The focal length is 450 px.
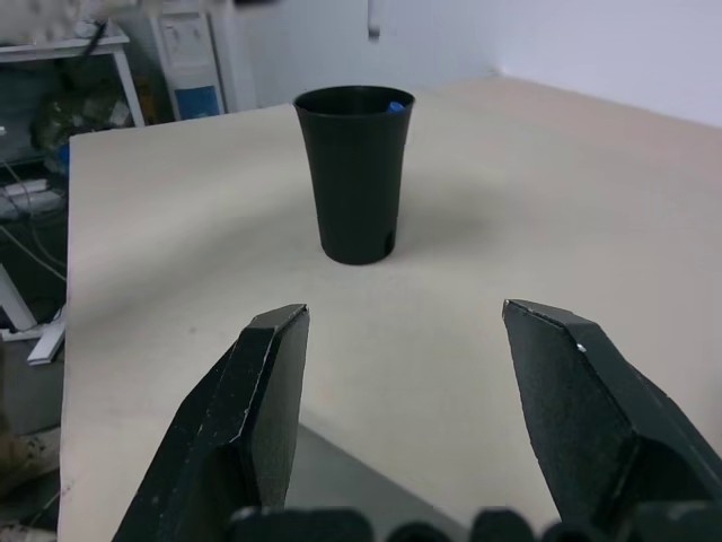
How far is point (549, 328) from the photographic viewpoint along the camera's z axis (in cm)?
8.0

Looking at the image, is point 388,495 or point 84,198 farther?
point 84,198

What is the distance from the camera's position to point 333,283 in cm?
30.7

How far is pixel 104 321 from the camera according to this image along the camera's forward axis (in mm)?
274

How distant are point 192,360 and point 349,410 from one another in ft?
0.315

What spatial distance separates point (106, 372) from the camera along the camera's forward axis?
24.1 cm

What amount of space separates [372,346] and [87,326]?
0.574 feet

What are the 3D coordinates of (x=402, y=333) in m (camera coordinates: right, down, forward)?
(0.027, 0.038, 0.267)

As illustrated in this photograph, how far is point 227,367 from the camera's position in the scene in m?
0.070

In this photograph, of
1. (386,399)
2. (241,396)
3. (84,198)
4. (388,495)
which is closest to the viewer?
(241,396)

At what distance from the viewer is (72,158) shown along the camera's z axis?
1.669 ft

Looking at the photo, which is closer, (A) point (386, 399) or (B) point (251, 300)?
(A) point (386, 399)

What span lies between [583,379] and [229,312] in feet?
0.797

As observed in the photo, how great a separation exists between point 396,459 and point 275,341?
145mm

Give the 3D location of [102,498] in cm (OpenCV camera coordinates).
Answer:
(-10.7, 9.6, 18.5)

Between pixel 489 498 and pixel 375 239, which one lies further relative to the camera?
pixel 375 239

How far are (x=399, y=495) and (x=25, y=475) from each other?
3.427ft

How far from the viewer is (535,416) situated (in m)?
0.085

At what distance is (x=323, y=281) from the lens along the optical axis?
309 mm

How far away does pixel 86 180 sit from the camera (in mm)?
456

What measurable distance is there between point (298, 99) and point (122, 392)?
0.639 ft

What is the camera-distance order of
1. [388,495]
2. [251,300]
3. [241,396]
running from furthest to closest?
1. [251,300]
2. [388,495]
3. [241,396]

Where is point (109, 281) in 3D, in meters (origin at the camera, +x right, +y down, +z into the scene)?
(-0.172, 0.008, 0.308)
